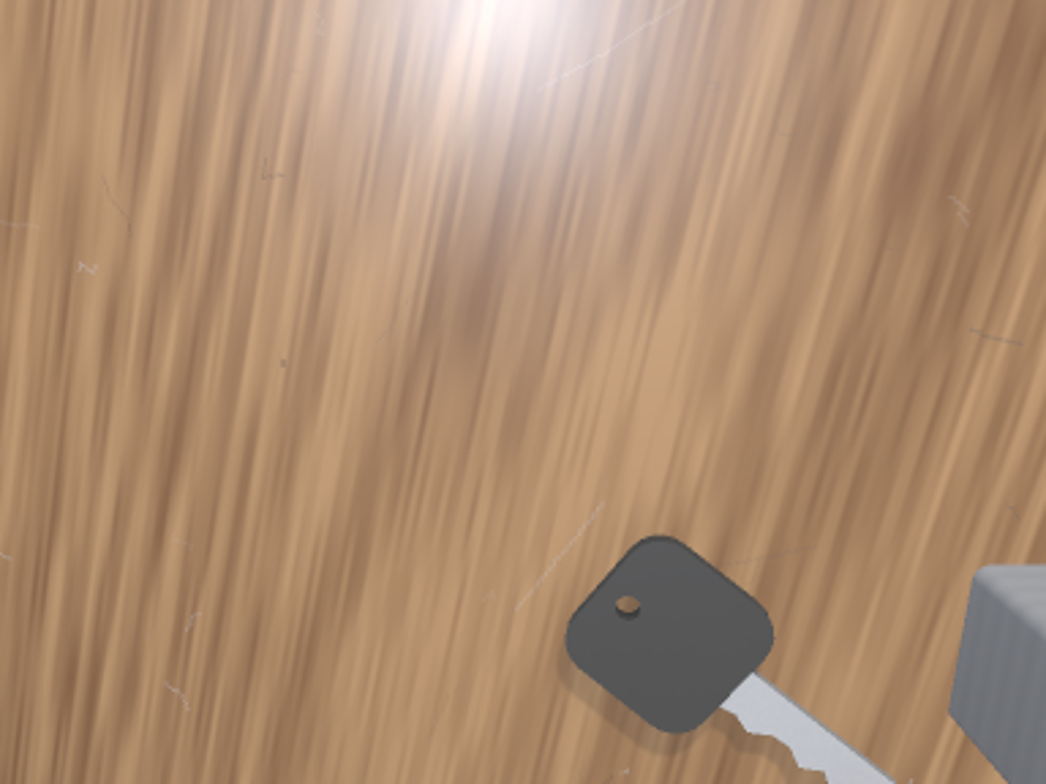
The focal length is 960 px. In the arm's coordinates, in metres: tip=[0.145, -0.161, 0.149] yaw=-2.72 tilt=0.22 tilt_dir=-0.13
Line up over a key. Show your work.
Key: at (706, 665)
Where the gripper would land: (507, 498)
Error right in the picture ≈ 0.032 m
Error up in the picture ≈ -0.024 m
Picture right, in the arm's axes = (cos(yaw), sin(yaw)) = (cos(-2.72), sin(-2.72)) = (-0.912, -0.409)
Picture up, in the arm's axes = (-sin(yaw), cos(yaw)) = (0.409, -0.912)
Move = error right * picture right + error up * picture up = 0.032 * (-0.912, -0.409) + (-0.024) * (0.409, -0.912) = (-0.039, 0.009) m
New position = tip + move = (0.145, -0.161) + (-0.039, 0.009) = (0.106, -0.152) m
Length of the move = sqrt((-0.039)^2 + 0.009^2) = 0.040 m
Lined up already (within 0.02 m)? 0.040 >= 0.02, so no
